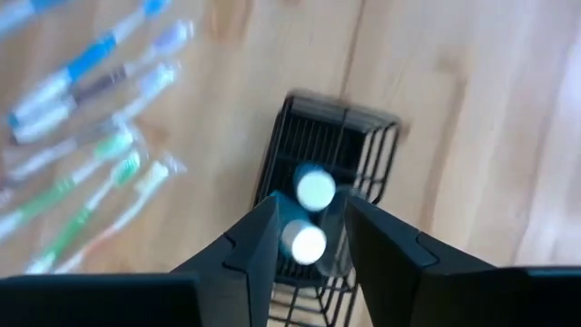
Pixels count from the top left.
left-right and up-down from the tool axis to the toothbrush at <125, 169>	left by 0.160 metres; down by 0.047 metres
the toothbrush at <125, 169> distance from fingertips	0.227 metres
